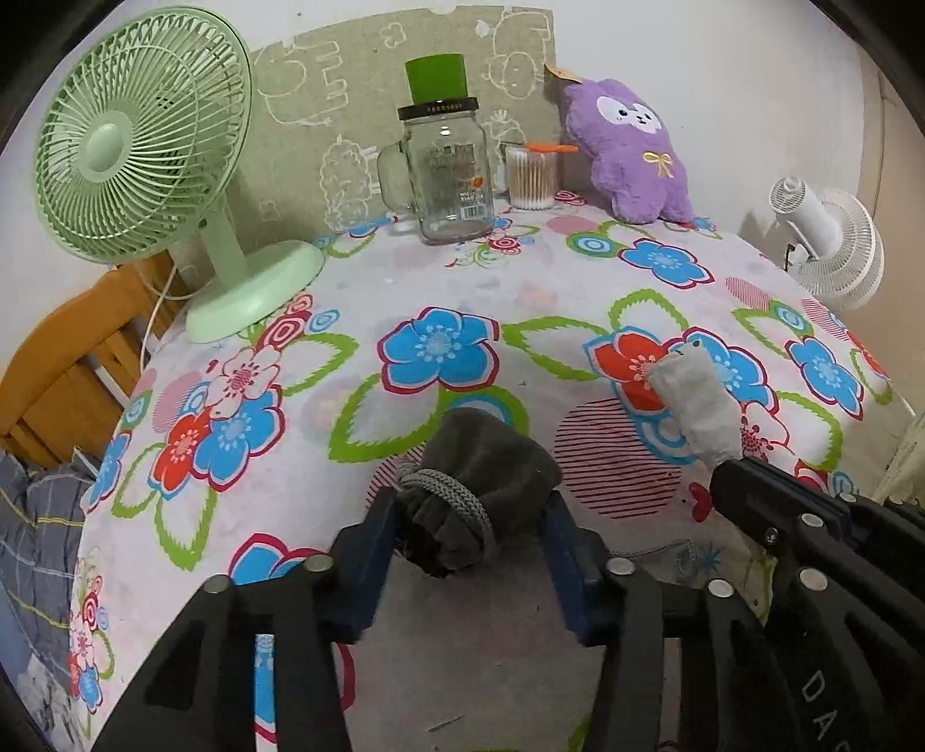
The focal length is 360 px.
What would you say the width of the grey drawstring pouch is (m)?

0.057

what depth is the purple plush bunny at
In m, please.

0.286

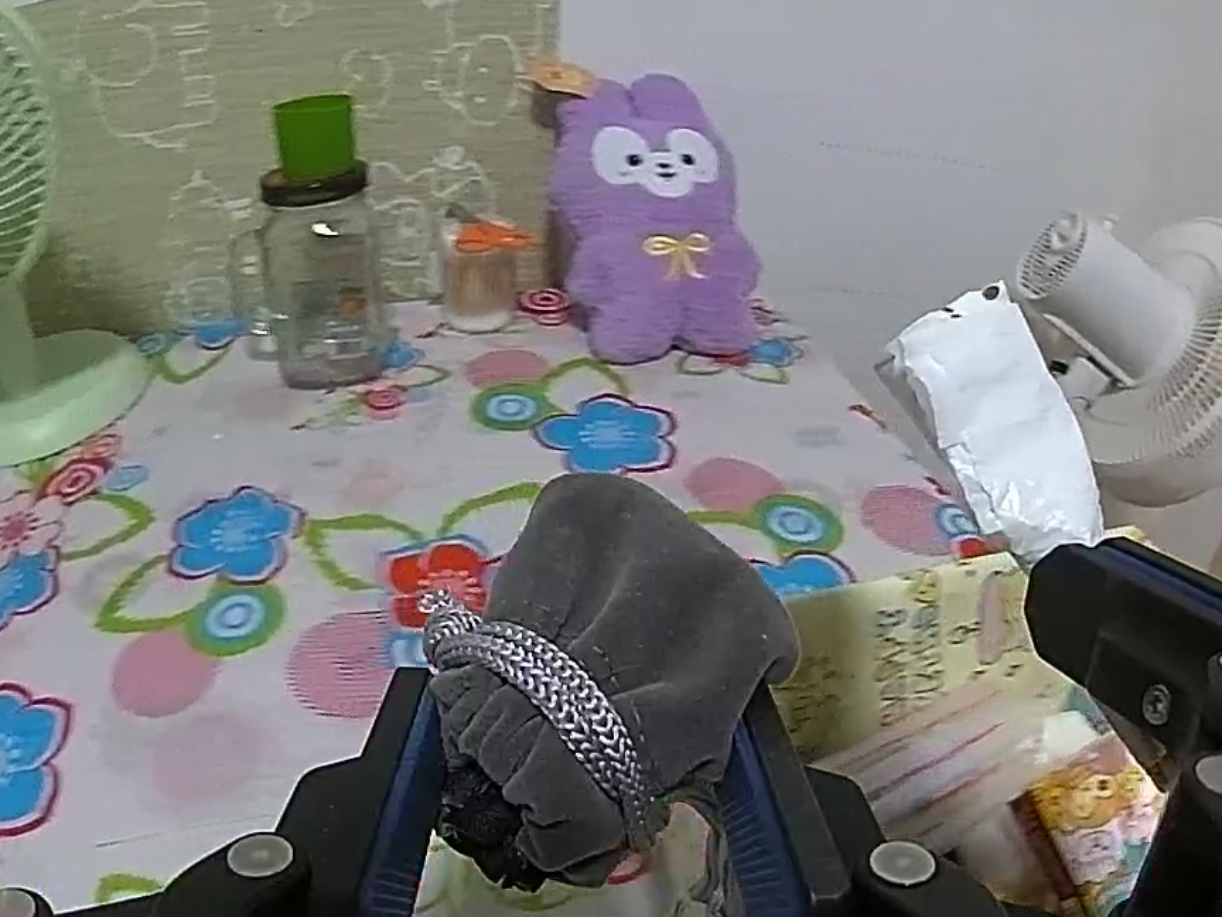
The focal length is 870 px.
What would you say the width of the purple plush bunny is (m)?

0.117

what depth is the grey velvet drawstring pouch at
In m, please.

0.115

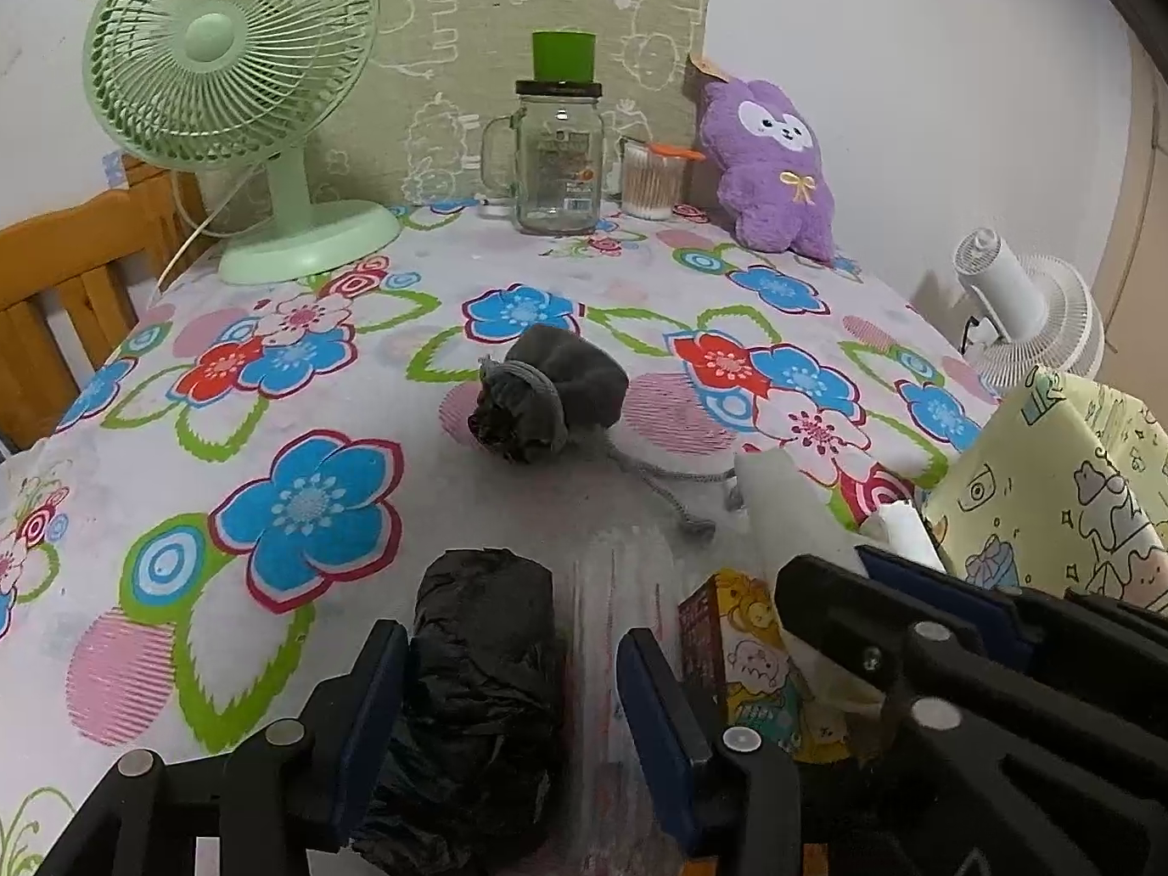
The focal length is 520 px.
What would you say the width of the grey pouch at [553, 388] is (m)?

0.066

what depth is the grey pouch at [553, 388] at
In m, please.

0.194

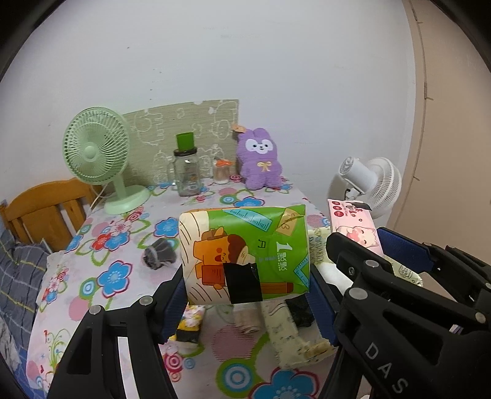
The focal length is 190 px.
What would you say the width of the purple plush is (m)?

0.120

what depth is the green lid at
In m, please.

0.474

